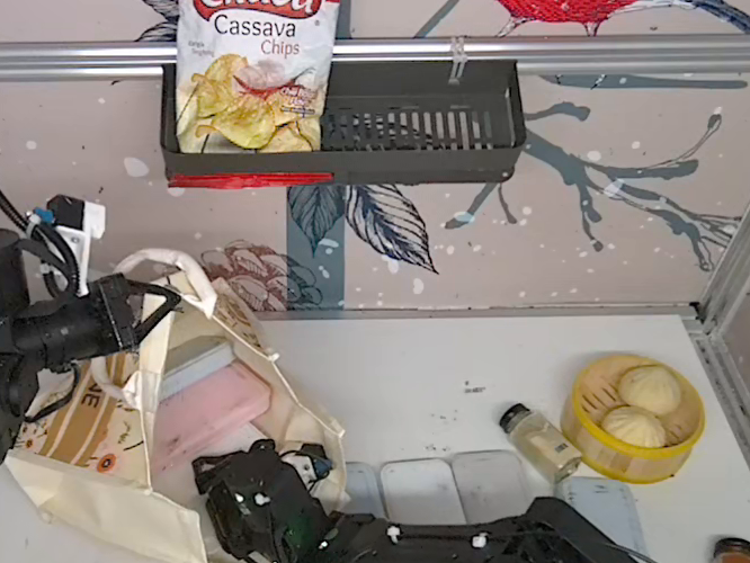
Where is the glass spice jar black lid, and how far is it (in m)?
(537, 440), 1.041 m
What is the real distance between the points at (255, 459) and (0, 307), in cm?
27.0
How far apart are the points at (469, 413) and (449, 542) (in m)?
0.506
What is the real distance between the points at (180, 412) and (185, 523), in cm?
21.3
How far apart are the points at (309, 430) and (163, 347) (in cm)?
23.6
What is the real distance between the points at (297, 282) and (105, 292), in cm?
56.6
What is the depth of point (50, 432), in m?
0.924
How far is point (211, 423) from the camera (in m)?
0.990
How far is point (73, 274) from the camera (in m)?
0.701
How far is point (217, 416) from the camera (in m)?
1.007
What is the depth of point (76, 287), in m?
0.707
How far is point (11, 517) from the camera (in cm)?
100.2
